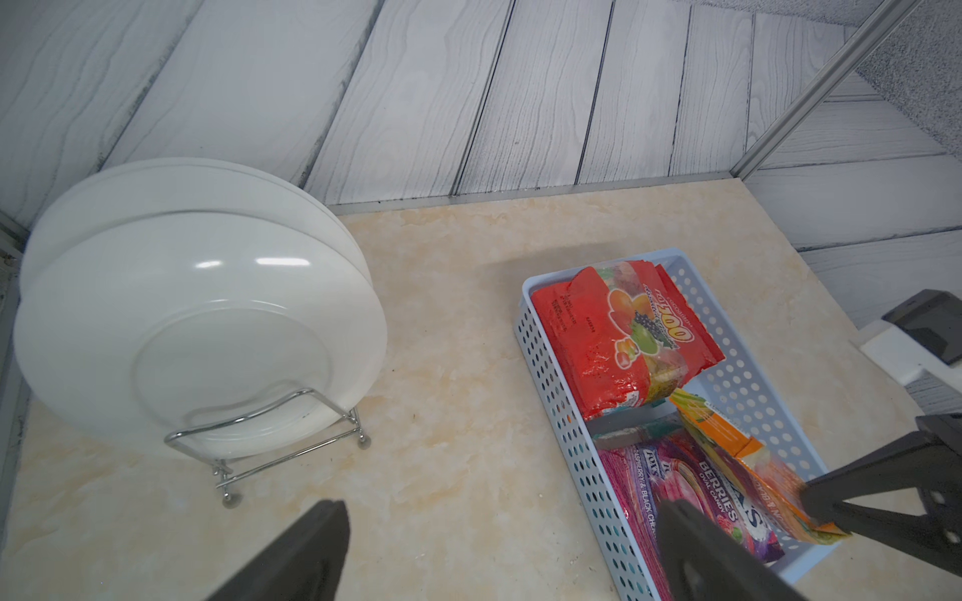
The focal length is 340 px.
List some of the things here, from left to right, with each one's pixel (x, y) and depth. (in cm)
white plate: [108, 199]; 18.1 cm
white plate: [144, 331]; 18.4 cm
metal plate stand: [230, 499]; 28.6 cm
red snack packet: [622, 334]; 32.8 cm
light blue plastic basket: [737, 386]; 41.6 cm

